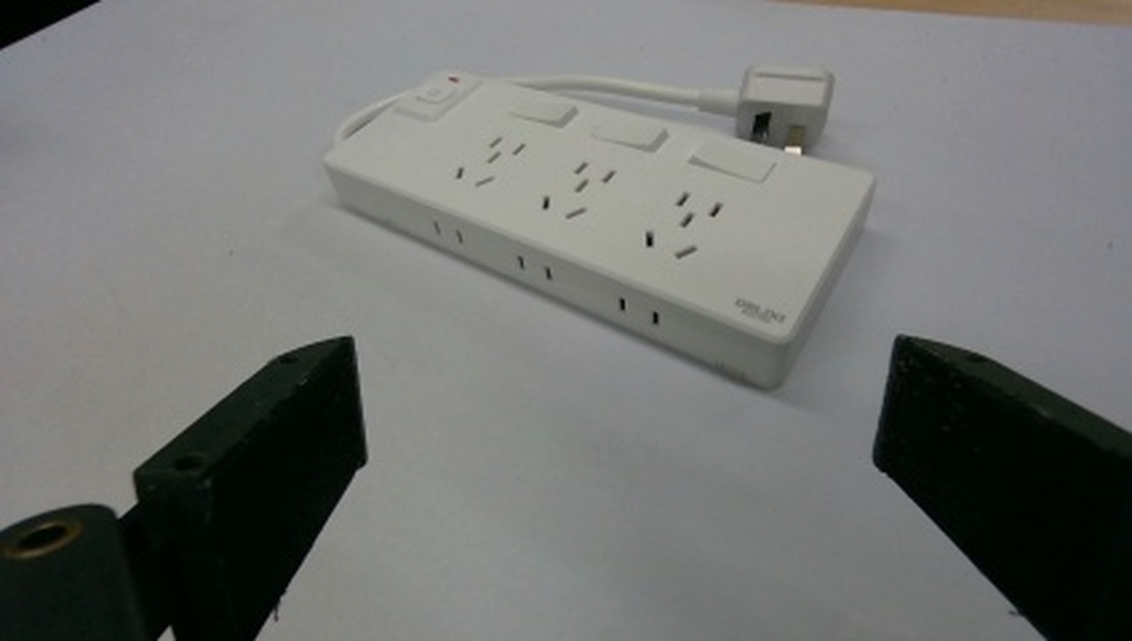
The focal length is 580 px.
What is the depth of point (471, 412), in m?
0.191
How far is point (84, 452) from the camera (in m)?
0.202
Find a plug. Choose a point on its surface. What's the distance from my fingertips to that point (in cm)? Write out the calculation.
Where the fingertips would meet: pixel (610, 354), depth ≈ 11.2 cm
Plug: pixel (788, 92), depth ≈ 22.8 cm
Ahead = object depth − fingertip depth = 22.8 − 11.2 = 11.6 cm
Right of the fingertips ≈ 8.0 cm
Down from the fingertips ≈ -9.6 cm
Distance = √(ahead² + right² + down²) = √(11.6² + 8.0² + (-9.6)²) = 17.1 cm
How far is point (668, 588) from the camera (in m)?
0.149
